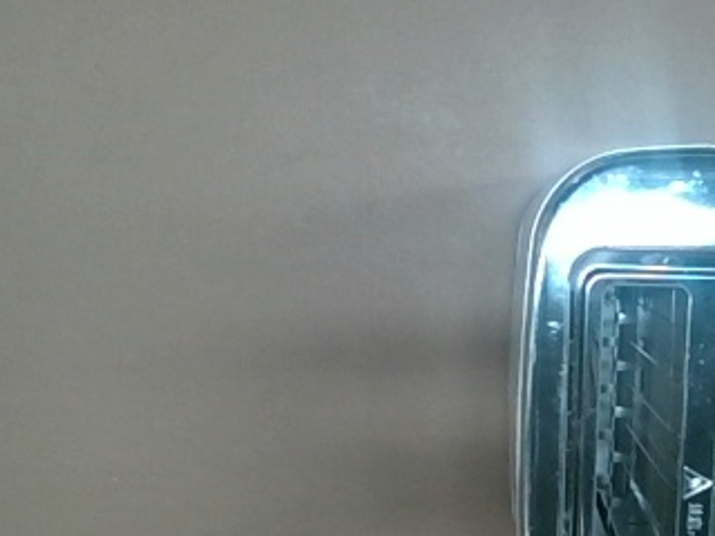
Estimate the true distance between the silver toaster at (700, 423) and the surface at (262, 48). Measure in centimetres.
35.3
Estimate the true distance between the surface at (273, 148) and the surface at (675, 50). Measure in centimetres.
25.7
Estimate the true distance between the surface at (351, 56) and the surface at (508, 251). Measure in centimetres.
15.4
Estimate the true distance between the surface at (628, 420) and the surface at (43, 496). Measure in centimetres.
39.8
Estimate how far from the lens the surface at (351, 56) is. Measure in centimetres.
55.2
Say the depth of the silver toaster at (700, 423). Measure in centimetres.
35.8
